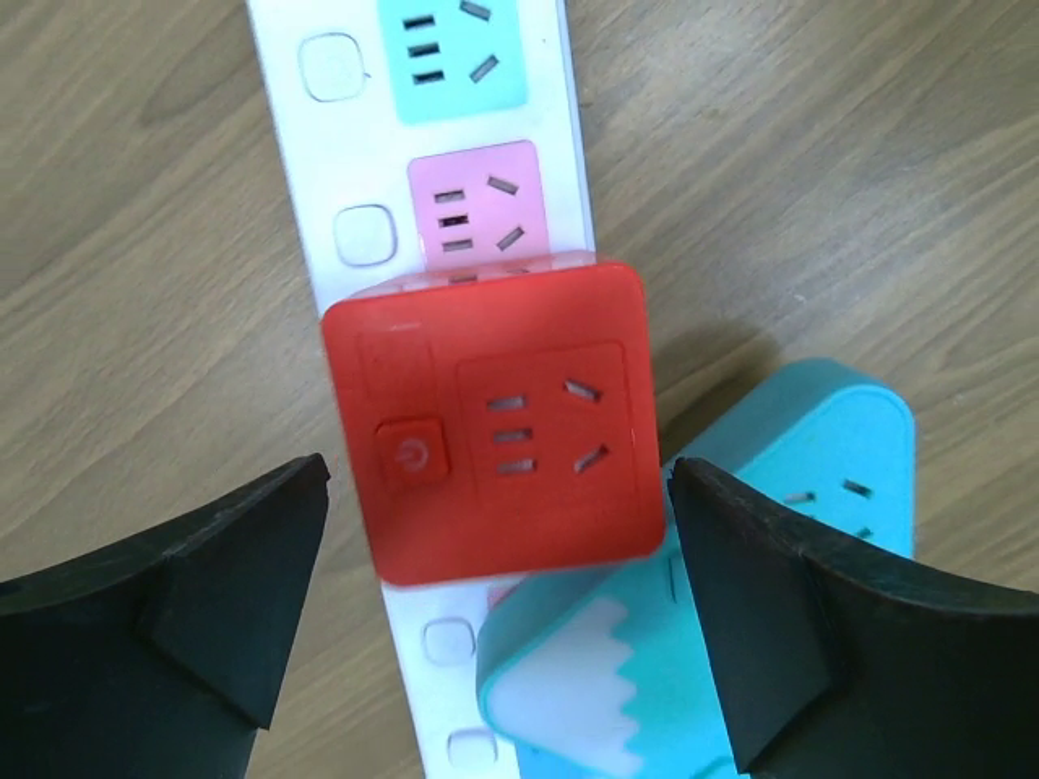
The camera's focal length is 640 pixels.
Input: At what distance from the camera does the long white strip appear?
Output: 16.3 cm
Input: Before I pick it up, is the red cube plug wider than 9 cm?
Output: No
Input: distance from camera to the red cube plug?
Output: 11.8 cm
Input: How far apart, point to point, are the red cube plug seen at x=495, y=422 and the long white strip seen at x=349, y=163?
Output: 8.9 cm
